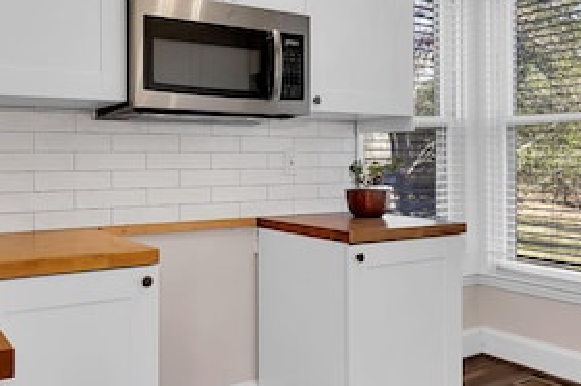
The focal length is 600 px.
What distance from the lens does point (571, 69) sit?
327 cm

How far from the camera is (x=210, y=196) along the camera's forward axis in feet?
8.76

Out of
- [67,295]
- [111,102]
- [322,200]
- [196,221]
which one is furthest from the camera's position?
[322,200]

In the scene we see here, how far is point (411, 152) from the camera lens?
3.51 metres

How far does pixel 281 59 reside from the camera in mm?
2345

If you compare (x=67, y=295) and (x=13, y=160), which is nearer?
(x=67, y=295)

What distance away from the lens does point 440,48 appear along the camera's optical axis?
3610mm

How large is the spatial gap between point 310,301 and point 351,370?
12.1 inches

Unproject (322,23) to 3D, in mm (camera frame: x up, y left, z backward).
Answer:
(738, -129, -2577)

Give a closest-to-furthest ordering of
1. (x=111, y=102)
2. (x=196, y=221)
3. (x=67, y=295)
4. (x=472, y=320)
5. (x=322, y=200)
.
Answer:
(x=67, y=295) < (x=111, y=102) < (x=196, y=221) < (x=322, y=200) < (x=472, y=320)

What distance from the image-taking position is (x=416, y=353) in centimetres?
252

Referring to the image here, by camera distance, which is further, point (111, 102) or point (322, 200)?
point (322, 200)

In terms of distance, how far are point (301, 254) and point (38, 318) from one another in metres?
1.16

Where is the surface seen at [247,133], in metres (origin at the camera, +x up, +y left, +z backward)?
(0.28, 0.21, -2.79)

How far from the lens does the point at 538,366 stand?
3482 mm

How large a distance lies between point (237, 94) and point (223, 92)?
0.07 m

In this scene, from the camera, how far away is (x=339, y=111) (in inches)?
105

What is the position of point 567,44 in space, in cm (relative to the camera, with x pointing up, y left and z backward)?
(80, -144, -329)

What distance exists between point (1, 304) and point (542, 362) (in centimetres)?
290

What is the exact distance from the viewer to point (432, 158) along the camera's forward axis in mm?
3602

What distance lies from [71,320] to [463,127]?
106 inches

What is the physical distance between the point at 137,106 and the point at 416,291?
132cm

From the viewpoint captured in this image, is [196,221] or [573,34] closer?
[196,221]
